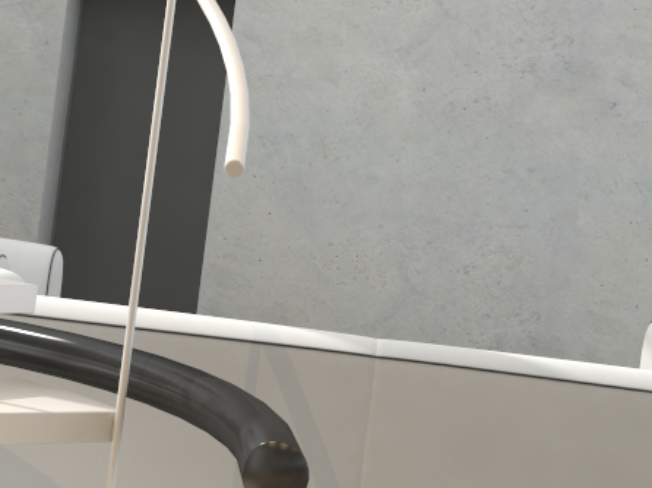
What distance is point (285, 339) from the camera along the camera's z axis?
10.7 feet

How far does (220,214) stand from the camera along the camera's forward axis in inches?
275

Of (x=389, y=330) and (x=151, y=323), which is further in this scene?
(x=389, y=330)

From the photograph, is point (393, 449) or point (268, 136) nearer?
point (393, 449)

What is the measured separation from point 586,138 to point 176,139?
7.49ft

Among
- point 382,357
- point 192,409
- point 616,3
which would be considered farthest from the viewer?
point 616,3

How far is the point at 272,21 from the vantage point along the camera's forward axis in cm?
694

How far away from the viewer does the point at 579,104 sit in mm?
6948

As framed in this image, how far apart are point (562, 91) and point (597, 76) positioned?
0.68 feet

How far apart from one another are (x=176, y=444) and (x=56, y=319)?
43 centimetres

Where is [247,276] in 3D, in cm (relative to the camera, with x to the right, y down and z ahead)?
(-42, 17, 700)

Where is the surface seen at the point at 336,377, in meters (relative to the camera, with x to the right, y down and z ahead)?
(0.03, 0.33, 3.26)

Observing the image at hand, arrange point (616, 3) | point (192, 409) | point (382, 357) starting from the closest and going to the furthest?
1. point (192, 409)
2. point (382, 357)
3. point (616, 3)

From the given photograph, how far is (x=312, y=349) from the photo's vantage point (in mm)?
3264

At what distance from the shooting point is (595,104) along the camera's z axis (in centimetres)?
695

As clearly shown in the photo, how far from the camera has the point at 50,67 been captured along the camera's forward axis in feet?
22.8

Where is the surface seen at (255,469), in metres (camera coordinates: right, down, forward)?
(-0.10, 0.33, 1.93)

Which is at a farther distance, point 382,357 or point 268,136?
point 268,136

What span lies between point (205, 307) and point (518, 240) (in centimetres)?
172

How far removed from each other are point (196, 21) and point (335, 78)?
0.93 m

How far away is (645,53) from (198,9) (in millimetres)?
2492

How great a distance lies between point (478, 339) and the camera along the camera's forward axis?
7003 mm

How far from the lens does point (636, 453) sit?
3.27m
